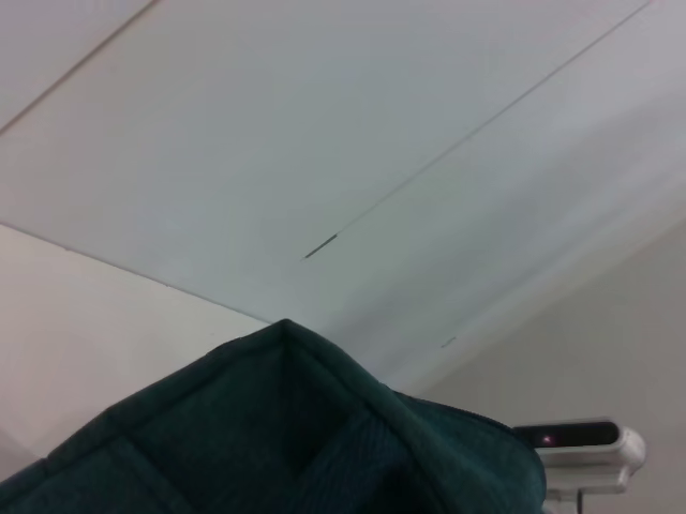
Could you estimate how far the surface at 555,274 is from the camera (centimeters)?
approx. 133.0 centimeters

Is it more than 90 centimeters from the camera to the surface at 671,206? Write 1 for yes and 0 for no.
1

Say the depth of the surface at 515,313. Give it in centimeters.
approx. 143.1 centimeters

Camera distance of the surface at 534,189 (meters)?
approx. 0.882 meters

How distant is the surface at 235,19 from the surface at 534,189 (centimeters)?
approx. 58.2 centimeters

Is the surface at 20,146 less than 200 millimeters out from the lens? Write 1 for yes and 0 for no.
0

